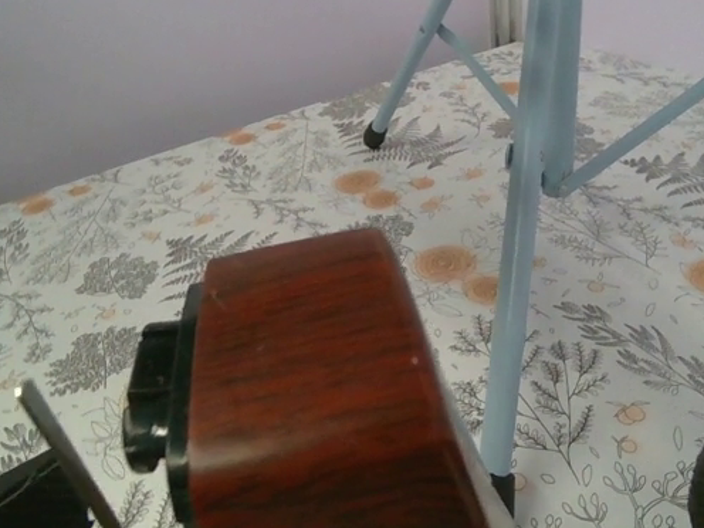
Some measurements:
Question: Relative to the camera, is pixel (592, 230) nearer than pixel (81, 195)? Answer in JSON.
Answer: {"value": true}

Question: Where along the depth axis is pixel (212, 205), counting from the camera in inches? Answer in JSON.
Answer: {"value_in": 20.8}

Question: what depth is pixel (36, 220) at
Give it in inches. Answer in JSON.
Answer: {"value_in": 21.9}

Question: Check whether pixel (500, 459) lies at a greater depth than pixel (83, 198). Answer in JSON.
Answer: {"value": false}

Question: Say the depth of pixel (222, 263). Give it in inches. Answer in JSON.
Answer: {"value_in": 3.1}

